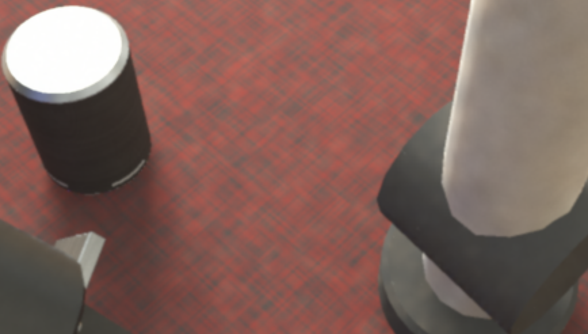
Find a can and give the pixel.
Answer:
[79,98]

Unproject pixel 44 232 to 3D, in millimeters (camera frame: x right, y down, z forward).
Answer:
(-163, 43, 603)

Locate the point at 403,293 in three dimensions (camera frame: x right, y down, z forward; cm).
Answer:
(6.5, 7.5, 53.8)

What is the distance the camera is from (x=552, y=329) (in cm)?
52.5

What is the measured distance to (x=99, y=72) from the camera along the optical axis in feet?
1.754

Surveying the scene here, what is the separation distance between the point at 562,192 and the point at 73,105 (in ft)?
0.925

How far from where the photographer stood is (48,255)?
0.262m

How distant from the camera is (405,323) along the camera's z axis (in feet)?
1.746

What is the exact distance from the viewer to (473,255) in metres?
0.456

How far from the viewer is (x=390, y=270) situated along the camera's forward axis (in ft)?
1.793

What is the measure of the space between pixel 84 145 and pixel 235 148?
0.370 ft

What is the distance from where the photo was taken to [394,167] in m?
0.479

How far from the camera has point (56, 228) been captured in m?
0.605
